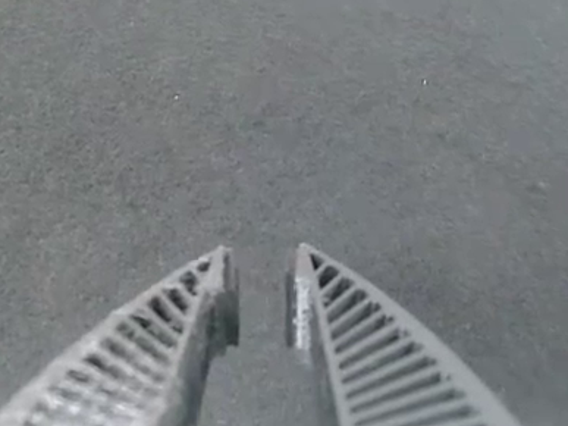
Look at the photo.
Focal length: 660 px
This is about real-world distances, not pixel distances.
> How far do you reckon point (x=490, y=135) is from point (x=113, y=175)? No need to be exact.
13 centimeters.
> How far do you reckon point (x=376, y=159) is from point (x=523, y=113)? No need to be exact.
6 centimeters.
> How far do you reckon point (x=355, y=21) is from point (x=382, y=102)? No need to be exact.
4 centimeters.
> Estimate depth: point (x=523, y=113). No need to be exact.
24 centimeters.
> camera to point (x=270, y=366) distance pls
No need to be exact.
19 centimeters.
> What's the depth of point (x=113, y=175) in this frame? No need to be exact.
22 centimeters.
